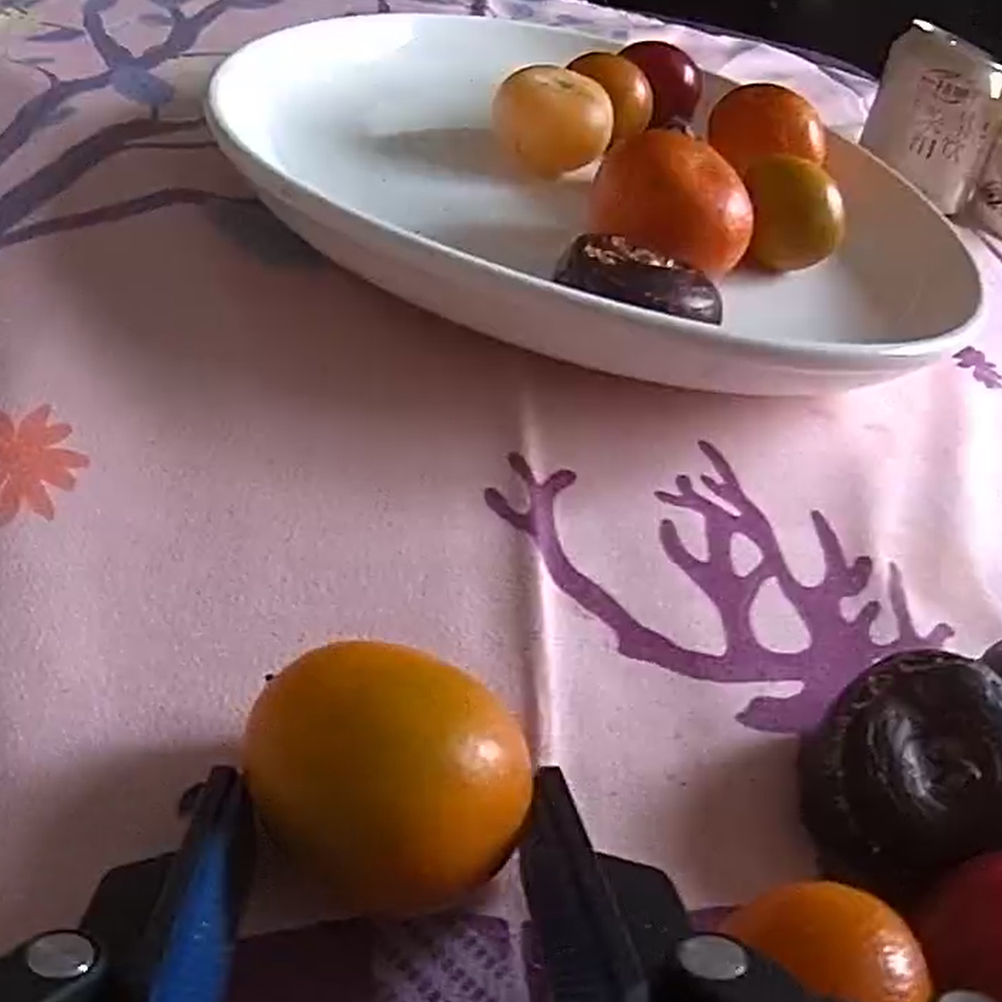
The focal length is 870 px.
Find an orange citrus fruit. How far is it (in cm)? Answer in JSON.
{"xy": [390, 774], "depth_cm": 10.2}
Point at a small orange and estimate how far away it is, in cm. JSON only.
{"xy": [829, 944], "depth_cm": 9.3}
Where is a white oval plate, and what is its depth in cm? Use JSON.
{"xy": [340, 115], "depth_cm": 27.4}
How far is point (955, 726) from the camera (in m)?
0.124
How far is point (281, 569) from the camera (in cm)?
15.8
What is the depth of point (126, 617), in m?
0.148
